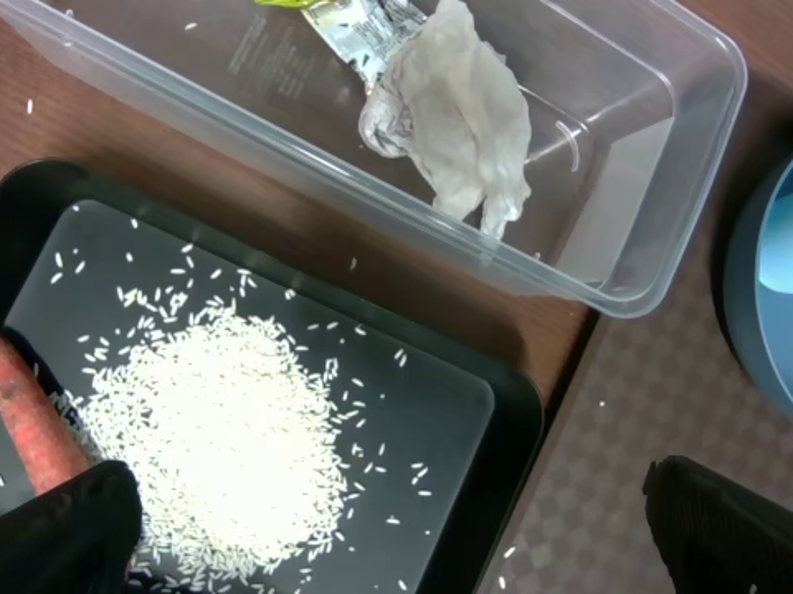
Suppose the picture were reflected as in a mirror. Where would the gripper sit relative to the orange carrot near (48, 451), right or left? Return JSON. -> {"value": "left"}
Which way should the orange carrot near (48, 451) slide to get farther from the centre of the photo, left or right? Return JSON. -> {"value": "left"}
